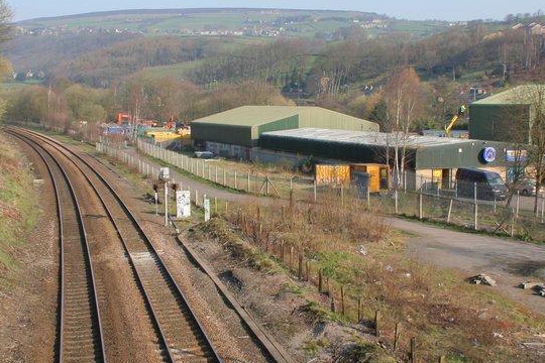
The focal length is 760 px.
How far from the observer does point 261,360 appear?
13517mm

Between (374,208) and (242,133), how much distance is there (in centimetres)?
2883

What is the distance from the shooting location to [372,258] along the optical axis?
23969mm

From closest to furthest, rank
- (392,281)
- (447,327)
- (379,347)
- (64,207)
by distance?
(379,347), (447,327), (392,281), (64,207)

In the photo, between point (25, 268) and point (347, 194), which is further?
point (347, 194)

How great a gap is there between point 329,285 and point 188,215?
36.0 ft

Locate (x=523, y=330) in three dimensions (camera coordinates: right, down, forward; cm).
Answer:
(556, 330, 1663)

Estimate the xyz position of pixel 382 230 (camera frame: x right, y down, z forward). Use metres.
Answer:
(3.99, 1.79, 27.46)

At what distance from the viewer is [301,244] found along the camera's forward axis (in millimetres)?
24177

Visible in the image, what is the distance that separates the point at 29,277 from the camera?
1990 cm

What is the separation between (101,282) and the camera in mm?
19057

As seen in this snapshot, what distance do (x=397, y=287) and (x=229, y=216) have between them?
10544 millimetres

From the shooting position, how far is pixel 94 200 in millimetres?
34122

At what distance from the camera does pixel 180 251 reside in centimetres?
2336

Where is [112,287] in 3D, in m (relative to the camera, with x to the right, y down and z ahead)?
(-3.93, 2.62, 18.57)

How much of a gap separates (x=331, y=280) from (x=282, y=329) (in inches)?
212

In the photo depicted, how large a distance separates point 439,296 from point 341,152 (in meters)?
26.3

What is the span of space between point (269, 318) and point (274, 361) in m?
2.78

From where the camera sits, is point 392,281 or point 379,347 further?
point 392,281

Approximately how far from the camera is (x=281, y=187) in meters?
39.2

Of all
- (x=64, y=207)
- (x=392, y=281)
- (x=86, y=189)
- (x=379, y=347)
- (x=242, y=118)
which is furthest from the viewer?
(x=242, y=118)

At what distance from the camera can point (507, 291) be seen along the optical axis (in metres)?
20.5

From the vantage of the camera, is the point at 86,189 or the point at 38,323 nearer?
the point at 38,323
